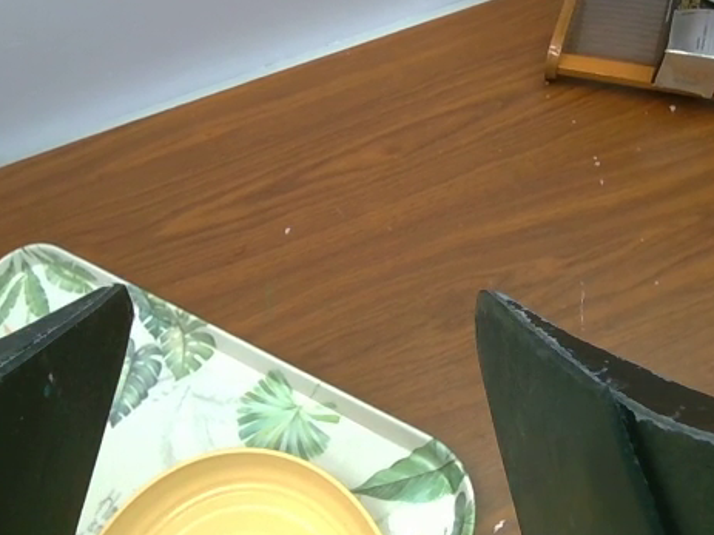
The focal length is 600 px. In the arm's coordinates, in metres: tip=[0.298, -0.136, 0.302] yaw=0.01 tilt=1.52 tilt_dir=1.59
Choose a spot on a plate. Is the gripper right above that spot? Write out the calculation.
Plate: pixel (233, 509)
Spot straight below the gripper: (400, 531)
Gap right in the picture ~ -0.103 m
Gap up in the picture ~ 0.014 m
Picture right, in the arm's axes = (cos(yaw), sin(yaw)) = (cos(0.01), sin(0.01)) = (1.000, 0.010)
Picture up, in the arm's axes = (-sin(yaw), cos(yaw)) = (-0.010, 1.000)
Move = gap right * picture right + gap up * picture up = -0.103 * (1.000, 0.010) + 0.014 * (-0.010, 1.000) = (-0.103, 0.013) m
New position = tip + move = (0.298, -0.136) + (-0.103, 0.013) = (0.195, -0.123) m
Length of the move = sqrt((-0.103)**2 + 0.013**2) = 0.104 m
Lined up (within 0.02 m)? 0.104 >= 0.02, so no
